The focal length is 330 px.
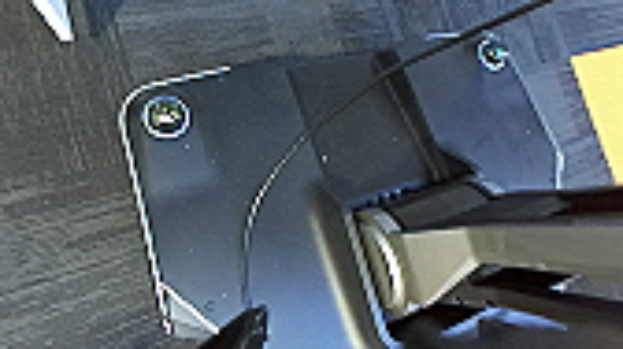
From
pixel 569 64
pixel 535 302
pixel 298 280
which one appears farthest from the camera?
pixel 569 64

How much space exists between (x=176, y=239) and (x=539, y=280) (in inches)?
14.06

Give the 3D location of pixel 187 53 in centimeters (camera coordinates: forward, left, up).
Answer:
(70.1, 25.3, 27.5)

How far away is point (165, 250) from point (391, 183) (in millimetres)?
315

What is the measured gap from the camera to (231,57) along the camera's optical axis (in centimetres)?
72.8

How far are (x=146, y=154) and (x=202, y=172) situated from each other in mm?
68

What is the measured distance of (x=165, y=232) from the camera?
0.38 metres

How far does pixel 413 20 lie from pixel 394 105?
19.23 inches

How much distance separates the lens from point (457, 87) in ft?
1.77

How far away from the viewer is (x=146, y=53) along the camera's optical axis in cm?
67.7

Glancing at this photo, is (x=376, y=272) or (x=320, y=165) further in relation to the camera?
(x=320, y=165)

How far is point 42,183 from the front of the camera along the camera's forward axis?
1.944 feet

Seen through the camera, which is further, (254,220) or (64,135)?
(64,135)

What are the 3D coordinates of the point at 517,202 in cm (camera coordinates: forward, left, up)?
(27.8, -17.7, -1.6)

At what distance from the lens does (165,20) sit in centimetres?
69.7

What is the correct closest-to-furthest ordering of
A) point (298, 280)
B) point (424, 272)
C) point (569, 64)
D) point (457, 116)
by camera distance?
1. point (424, 272)
2. point (298, 280)
3. point (457, 116)
4. point (569, 64)

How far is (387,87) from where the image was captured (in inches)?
21.58

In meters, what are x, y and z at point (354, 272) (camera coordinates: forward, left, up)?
(0.389, -0.055, -0.104)

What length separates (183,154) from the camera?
405mm

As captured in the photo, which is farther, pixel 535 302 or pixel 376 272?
pixel 376 272

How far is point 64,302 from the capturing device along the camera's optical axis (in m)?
0.58

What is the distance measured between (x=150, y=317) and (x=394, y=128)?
0.55 m

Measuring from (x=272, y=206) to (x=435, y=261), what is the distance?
20.0 centimetres
